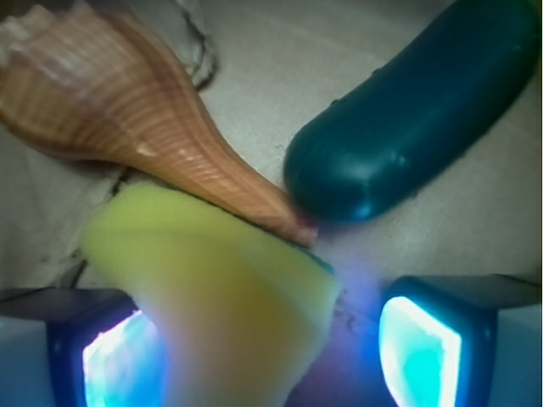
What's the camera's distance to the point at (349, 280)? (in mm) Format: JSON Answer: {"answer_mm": 67}
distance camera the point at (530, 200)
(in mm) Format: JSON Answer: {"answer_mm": 65}
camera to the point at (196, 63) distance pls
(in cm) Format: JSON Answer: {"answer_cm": 6.6}
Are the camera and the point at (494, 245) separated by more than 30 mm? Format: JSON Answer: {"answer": true}
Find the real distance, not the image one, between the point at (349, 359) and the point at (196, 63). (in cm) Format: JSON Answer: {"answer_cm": 8.1}
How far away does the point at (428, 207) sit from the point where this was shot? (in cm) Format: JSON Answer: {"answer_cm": 6.6}
